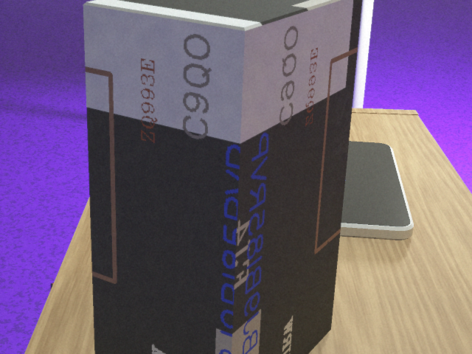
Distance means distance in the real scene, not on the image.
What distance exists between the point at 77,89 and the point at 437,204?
5.369 ft

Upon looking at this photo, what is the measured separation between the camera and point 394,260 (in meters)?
0.42

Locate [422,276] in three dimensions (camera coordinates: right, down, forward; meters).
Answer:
(0.094, 0.050, 0.410)

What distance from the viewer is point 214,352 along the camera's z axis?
280 millimetres

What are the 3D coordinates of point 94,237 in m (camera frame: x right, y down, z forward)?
(-0.051, 0.022, 0.293)

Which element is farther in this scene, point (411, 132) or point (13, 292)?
point (13, 292)

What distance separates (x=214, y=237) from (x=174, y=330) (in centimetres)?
4.4

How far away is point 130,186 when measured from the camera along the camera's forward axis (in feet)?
0.91

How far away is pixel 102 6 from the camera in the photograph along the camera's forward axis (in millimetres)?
259

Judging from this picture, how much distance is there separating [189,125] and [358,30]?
0.295 feet

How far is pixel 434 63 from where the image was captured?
241.8cm

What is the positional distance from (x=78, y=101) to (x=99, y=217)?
66.63 inches

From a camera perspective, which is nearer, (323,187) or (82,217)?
(323,187)

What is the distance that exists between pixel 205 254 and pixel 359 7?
0.365 feet

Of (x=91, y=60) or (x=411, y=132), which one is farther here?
(x=411, y=132)

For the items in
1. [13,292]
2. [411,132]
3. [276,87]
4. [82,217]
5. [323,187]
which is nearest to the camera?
[276,87]

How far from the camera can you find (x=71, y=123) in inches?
70.28

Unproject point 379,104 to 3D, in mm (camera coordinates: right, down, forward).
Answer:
(354, -179, 2009)

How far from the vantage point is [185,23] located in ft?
0.80

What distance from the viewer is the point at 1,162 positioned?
1556mm

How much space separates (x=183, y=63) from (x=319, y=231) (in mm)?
104

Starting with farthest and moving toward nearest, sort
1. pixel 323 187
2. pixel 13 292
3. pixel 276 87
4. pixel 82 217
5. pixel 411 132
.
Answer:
pixel 13 292 → pixel 411 132 → pixel 82 217 → pixel 323 187 → pixel 276 87

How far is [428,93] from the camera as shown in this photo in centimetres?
211.8
